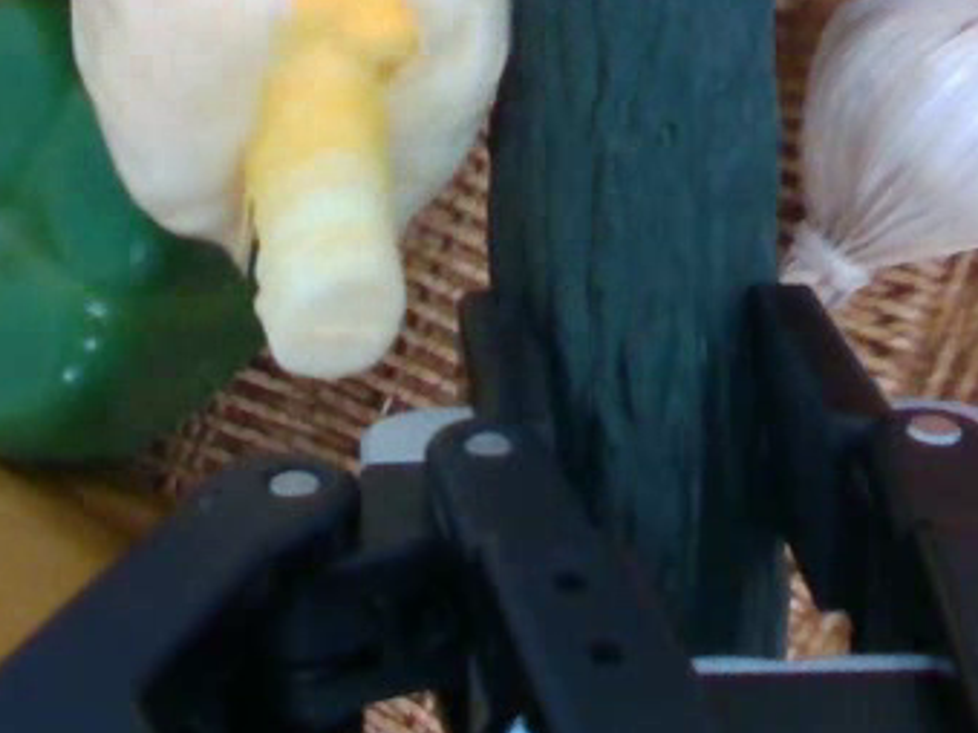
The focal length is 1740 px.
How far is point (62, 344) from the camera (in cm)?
25.0
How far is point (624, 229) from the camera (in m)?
0.183
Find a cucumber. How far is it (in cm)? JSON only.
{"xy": [633, 206], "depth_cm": 18.4}
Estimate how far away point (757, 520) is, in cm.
18.4
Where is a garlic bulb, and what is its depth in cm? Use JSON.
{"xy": [953, 128], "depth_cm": 27.3}
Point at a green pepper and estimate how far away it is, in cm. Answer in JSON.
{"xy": [62, 330], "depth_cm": 25.0}
